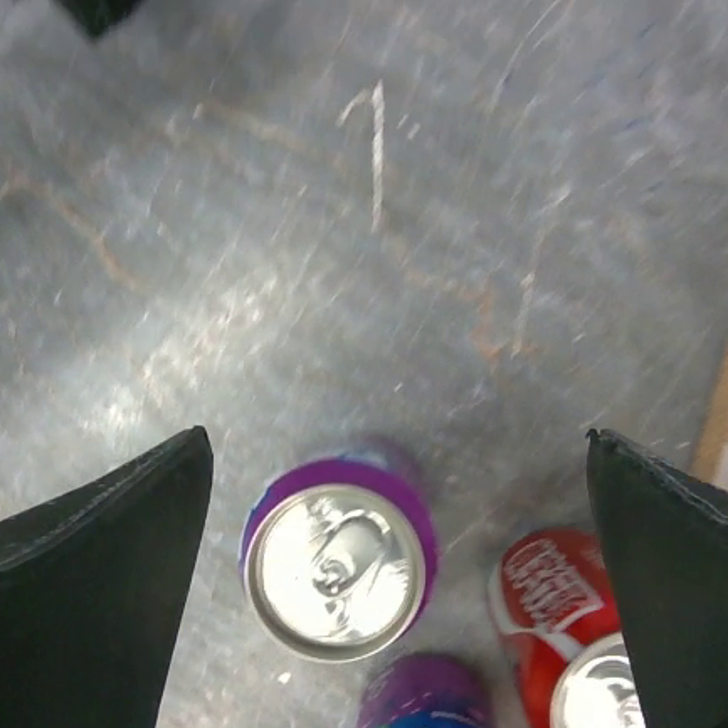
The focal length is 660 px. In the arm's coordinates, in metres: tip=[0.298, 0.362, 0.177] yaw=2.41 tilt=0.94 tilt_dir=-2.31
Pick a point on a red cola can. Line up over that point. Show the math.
Red cola can: at (552, 609)
Where the gripper would land: (394, 430)
Offset right in the picture ≈ 0.054 m
Offset up in the picture ≈ -0.058 m
Picture right, in the arm's axes = (cos(yaw), sin(yaw)) = (cos(2.41), sin(2.41)) = (-0.744, 0.668)
Picture up, in the arm's axes = (-sin(yaw), cos(yaw)) = (-0.668, -0.744)
Move = offset right × picture right + offset up × picture up = 0.054 × (-0.744, 0.668) + (-0.058) × (-0.668, -0.744) = (-0.001, 0.079) m
Target = tip + move = (0.298, 0.362) + (-0.001, 0.079) = (0.297, 0.441) m
Distance to move = √((-0.001)² + 0.079²) = 0.079 m
Lined up before the move (within 0.02 m)? 0.079 ≥ 0.02, so no
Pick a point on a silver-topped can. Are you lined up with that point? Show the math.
Silver-topped can: at (340, 550)
Where the gripper would land: (394, 430)
Offset right in the picture ≈ -0.016 m
Offset up in the picture ≈ -0.033 m
Picture right, in the arm's axes = (cos(yaw), sin(yaw)) = (cos(2.41), sin(2.41)) = (-0.744, 0.668)
Picture up, in the arm's axes = (-sin(yaw), cos(yaw)) = (-0.668, -0.744)
Move = offset right × picture right + offset up × picture up = -0.016 × (-0.744, 0.668) + (-0.033) × (-0.668, -0.744) = (0.034, 0.014) m
Target = tip + move = (0.298, 0.362) + (0.034, 0.014) = (0.332, 0.376) m
Distance to move = √(0.034² + 0.014²) = 0.037 m
Lined up (within 0.02 m)? 0.037 ≥ 0.02, so no
